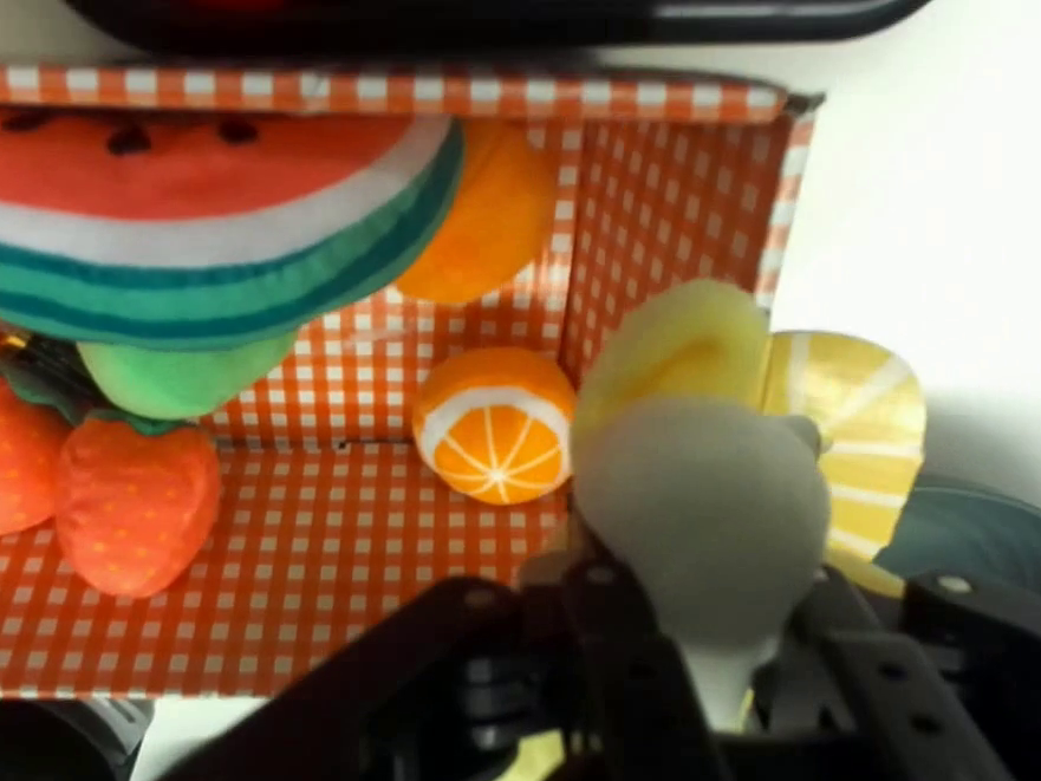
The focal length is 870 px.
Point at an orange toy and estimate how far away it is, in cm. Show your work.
Location: (495, 433)
Edges: (492, 347), (492, 505)
Apparent span = 505 - 347 = 158 px
Actual span ≈ 5.2 cm
Distance from the camera = focal length * actual span / apparent span = 870 * 5.2 / 158 = 28.6 cm
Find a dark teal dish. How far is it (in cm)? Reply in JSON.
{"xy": [999, 555], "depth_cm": 37.4}
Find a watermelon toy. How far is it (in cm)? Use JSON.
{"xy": [154, 236], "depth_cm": 17.5}
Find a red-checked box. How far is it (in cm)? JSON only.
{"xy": [379, 533], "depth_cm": 30.0}
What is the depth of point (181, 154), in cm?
17.6
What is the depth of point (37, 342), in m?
0.279
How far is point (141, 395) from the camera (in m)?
0.240
